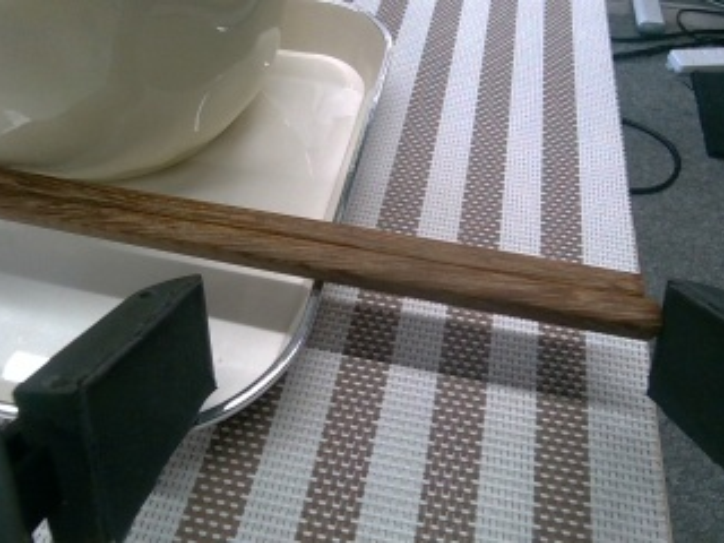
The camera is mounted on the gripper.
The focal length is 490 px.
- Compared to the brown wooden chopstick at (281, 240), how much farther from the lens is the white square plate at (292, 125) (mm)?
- 59 millimeters.
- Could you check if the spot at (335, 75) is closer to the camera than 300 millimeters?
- Yep.
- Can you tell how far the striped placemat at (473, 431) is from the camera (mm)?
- 104 millimeters.
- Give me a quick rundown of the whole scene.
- A brown wooden stick extends across the view between two dark gripper fingers. Behind it, a cream bowl sits in a pale tray with a shiny rim, on a brown and white striped woven mat. Grey floor with some cables shows at the right.
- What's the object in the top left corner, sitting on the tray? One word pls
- Bowl
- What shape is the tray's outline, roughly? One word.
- Rectangular
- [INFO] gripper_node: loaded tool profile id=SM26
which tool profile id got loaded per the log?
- The loaded tool profile id is SM26.
